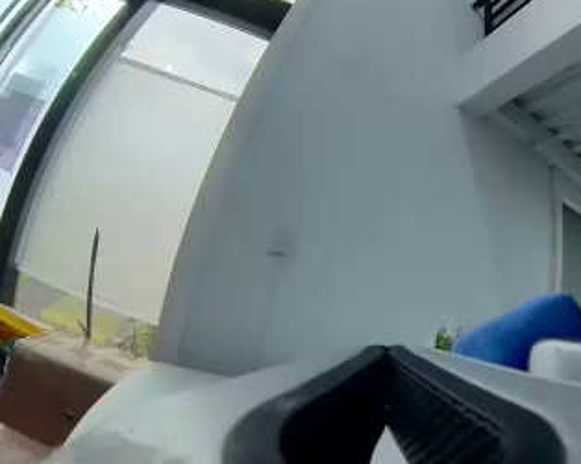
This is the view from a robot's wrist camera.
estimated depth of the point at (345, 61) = 1.3 m
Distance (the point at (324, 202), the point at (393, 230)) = 0.3 m
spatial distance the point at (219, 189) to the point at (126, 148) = 0.7 m
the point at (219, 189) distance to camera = 1.1 m
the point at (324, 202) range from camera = 1.2 m
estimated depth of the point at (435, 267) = 1.2 m
